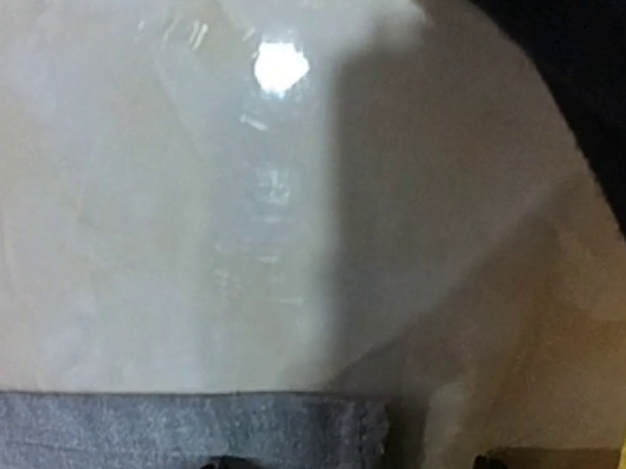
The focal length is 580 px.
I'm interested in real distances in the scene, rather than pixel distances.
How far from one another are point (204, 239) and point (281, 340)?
0.021 meters

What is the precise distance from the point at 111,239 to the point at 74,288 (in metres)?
0.012

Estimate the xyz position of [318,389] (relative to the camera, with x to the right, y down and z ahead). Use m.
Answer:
(0.001, 0.026, 0.095)

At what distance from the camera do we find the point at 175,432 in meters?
0.099

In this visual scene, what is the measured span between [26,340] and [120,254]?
28mm

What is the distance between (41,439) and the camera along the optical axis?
0.103 meters

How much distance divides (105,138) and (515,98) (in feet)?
0.216

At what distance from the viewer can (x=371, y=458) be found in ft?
0.314

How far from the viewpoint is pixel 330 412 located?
9.5cm

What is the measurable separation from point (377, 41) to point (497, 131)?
2.3cm

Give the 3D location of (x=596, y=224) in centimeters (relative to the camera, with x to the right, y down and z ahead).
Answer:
(4.6, -0.1, 8.6)

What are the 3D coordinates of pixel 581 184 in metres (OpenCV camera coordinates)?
(0.043, -0.008, 0.084)

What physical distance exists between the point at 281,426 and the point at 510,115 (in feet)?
0.211

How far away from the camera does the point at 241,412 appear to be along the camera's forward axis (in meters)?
0.097

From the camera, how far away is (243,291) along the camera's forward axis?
3.64 inches

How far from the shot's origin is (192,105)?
0.087 m

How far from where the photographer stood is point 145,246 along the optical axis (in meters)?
0.092

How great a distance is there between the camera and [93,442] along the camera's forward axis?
101mm
